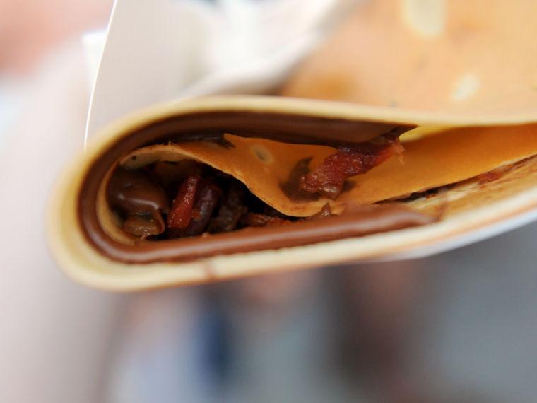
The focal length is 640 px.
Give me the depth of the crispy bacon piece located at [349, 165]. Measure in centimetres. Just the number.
10.4
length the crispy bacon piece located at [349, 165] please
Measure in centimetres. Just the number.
1.8
